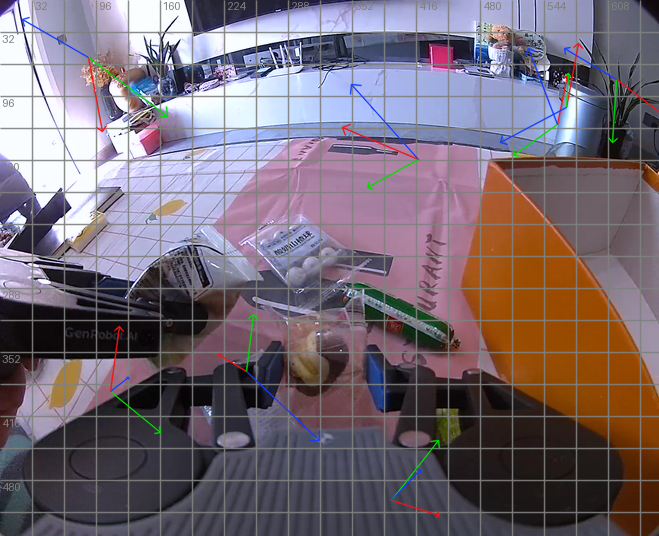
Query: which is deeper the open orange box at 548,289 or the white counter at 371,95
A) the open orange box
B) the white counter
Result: B
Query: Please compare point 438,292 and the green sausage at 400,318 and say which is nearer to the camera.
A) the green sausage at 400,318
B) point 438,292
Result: A
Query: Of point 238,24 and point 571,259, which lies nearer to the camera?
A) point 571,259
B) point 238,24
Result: A
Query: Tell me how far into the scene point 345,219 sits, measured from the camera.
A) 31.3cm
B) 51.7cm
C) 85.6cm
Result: A
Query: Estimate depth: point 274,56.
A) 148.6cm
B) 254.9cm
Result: A
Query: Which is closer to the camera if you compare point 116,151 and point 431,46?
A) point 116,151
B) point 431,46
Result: B
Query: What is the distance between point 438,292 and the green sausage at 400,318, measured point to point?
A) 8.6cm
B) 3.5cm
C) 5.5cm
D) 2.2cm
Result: C
